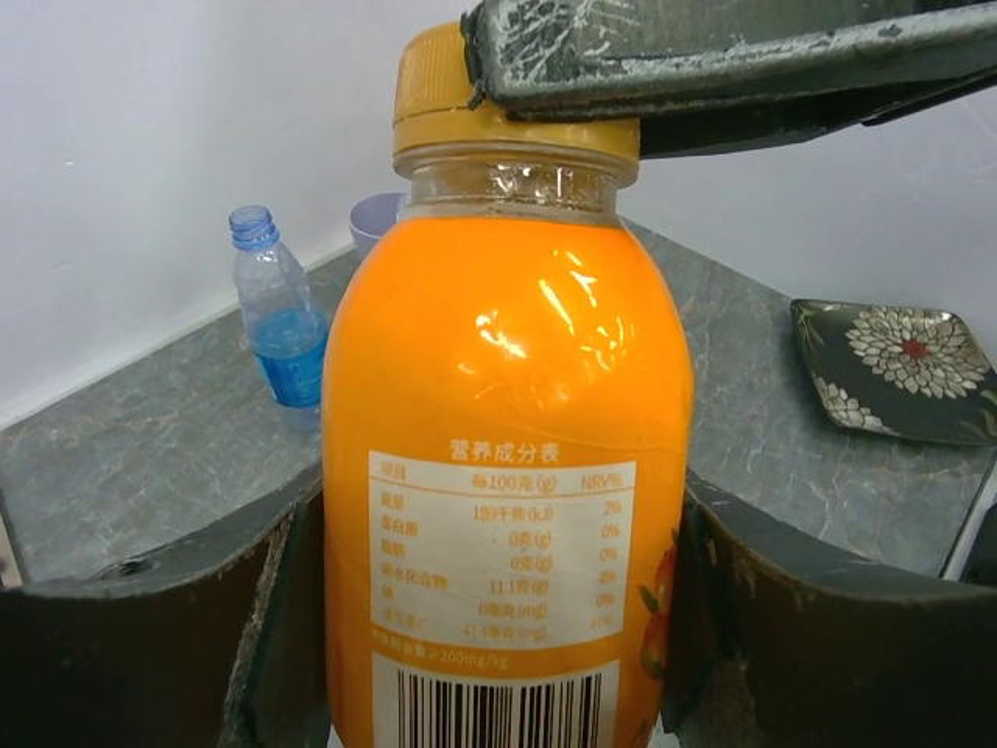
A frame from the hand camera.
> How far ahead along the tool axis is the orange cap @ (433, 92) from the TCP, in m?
0.006 m.
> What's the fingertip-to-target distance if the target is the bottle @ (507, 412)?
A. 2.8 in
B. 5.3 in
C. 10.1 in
A.
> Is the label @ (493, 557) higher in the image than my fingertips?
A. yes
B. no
B.
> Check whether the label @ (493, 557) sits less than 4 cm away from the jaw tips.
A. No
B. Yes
A.
